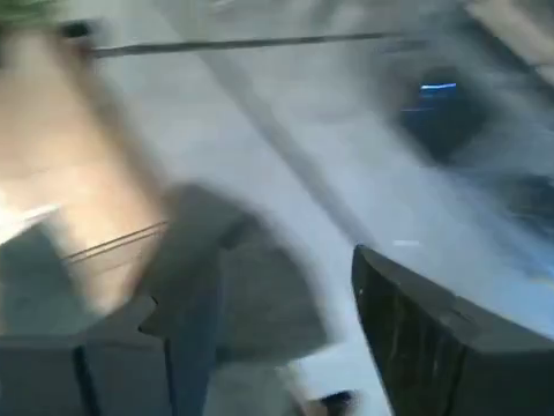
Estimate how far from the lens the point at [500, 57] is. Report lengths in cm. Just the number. 241.9
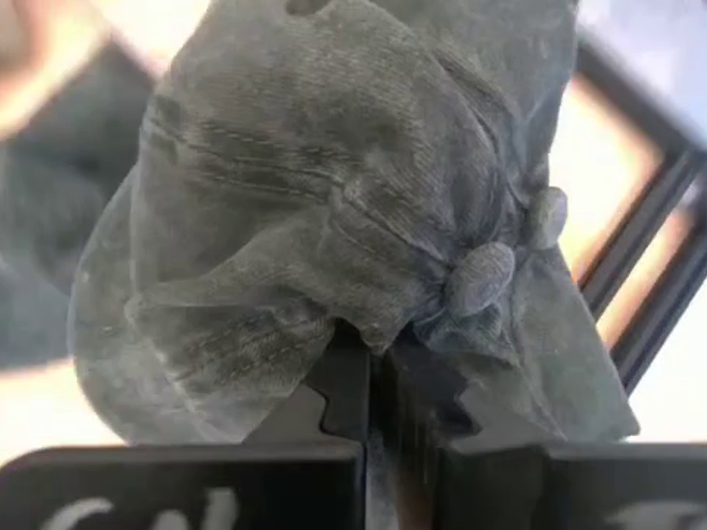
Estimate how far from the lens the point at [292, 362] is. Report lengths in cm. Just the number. 9.8
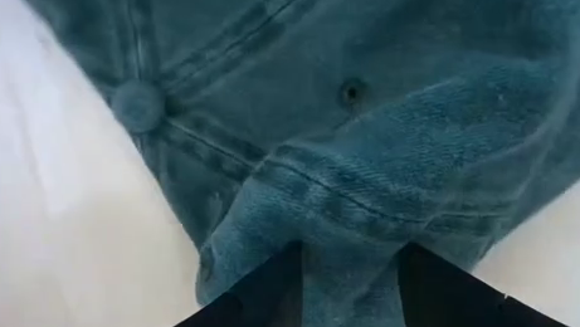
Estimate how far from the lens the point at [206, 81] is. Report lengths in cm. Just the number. 13.8
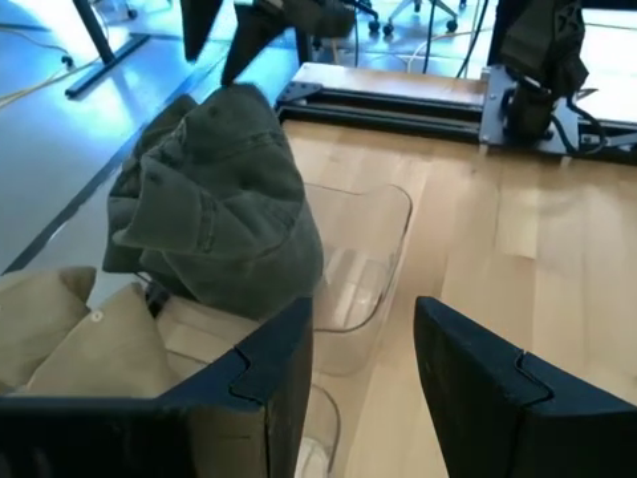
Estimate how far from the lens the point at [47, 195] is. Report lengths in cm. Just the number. 198.4
